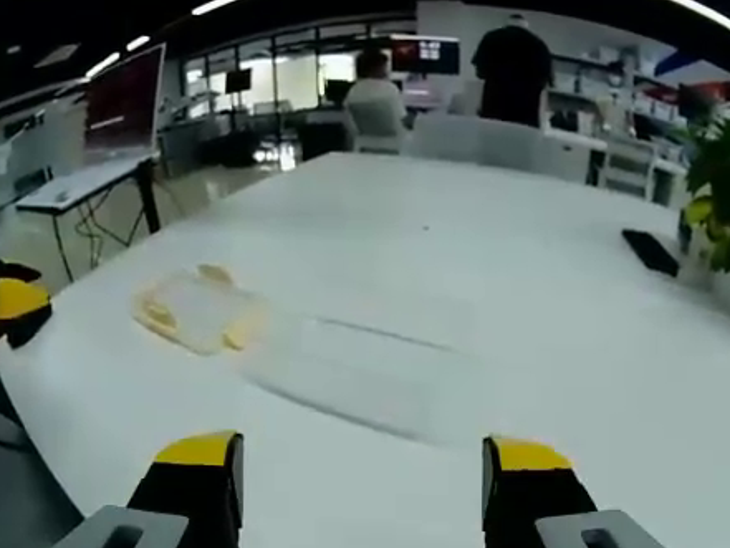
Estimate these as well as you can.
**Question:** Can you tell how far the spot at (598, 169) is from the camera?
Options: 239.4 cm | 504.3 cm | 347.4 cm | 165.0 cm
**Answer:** 239.4 cm

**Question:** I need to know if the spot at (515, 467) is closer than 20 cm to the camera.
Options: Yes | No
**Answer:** Yes

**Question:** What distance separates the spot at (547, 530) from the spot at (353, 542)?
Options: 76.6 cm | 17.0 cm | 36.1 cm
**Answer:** 17.0 cm

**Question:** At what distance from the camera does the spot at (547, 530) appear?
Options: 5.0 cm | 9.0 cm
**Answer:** 5.0 cm

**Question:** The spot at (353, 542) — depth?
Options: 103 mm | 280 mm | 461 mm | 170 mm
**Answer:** 170 mm

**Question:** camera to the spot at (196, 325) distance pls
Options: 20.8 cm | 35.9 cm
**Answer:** 35.9 cm

